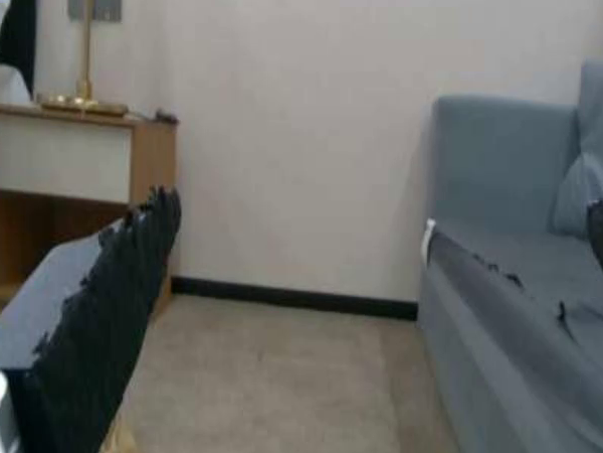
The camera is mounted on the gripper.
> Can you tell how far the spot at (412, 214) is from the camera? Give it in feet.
5.4
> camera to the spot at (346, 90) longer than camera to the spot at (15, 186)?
yes
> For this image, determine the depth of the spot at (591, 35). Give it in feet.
5.1
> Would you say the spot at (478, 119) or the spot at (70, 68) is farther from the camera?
spot at (70, 68)
